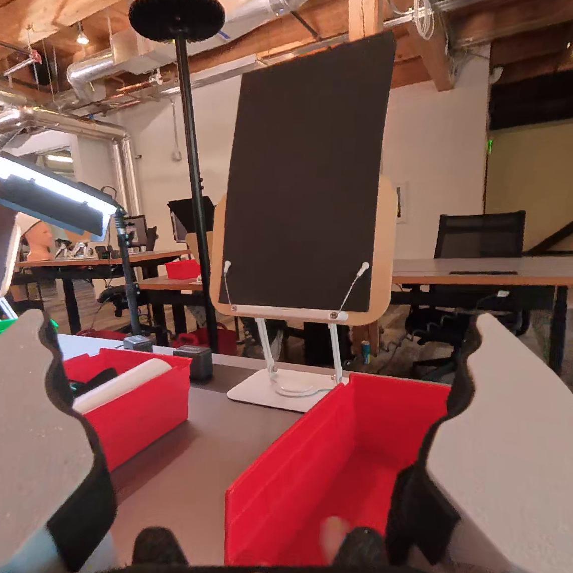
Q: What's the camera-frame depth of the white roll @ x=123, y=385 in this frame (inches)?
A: 21.4 inches or so.
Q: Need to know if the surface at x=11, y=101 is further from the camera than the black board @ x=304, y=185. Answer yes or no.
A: yes
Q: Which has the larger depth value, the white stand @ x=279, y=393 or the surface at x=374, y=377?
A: I think the white stand @ x=279, y=393.
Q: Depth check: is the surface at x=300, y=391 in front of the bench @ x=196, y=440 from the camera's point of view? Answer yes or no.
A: no
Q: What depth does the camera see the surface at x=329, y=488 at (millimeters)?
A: It's about 449 millimeters away.
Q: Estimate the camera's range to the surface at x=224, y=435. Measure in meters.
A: Depth: 0.584 meters.
